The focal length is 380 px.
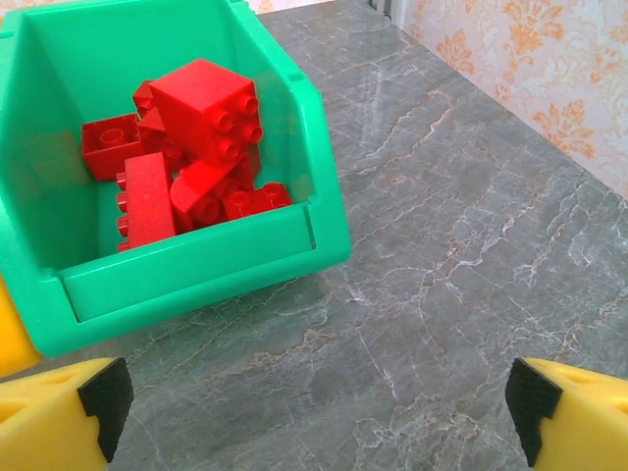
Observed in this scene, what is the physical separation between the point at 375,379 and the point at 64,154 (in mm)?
180

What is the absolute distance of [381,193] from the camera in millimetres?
222

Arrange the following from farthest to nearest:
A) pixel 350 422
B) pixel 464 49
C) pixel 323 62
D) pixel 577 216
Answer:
pixel 464 49
pixel 323 62
pixel 577 216
pixel 350 422

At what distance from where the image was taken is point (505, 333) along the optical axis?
16.7 cm

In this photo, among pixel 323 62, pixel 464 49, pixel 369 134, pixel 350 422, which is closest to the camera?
pixel 350 422

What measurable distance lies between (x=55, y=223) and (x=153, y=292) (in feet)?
0.169

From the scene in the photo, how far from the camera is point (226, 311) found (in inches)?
6.90

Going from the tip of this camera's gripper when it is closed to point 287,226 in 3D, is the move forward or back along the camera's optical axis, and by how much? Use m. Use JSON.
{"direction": "forward", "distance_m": 0.059}

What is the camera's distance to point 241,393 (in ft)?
0.499

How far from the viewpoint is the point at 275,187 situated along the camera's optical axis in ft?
0.626

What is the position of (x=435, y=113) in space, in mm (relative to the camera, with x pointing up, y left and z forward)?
(85, -84, 274)

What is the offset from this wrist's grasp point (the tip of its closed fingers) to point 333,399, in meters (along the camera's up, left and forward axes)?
(-0.031, -0.006, 0.057)

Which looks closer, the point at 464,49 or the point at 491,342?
the point at 491,342

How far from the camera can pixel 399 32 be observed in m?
0.360

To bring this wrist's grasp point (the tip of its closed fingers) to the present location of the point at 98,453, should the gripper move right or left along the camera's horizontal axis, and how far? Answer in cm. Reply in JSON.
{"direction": "left", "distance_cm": 4.7}

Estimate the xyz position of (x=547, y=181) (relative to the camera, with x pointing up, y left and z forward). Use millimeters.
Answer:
(31, -137, 227)

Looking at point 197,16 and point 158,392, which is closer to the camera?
point 158,392

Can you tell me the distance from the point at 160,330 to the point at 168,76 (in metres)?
0.118

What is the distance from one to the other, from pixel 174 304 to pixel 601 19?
0.314 metres

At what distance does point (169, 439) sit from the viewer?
142 millimetres

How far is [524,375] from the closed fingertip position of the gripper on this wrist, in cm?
4.7

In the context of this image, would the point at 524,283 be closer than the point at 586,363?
No

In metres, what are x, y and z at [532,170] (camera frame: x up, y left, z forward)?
(0.038, -0.131, 0.233)

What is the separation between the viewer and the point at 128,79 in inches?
9.25

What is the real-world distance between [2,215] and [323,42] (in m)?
0.301

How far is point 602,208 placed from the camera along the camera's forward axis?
212mm

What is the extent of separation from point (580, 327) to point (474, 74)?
0.280m
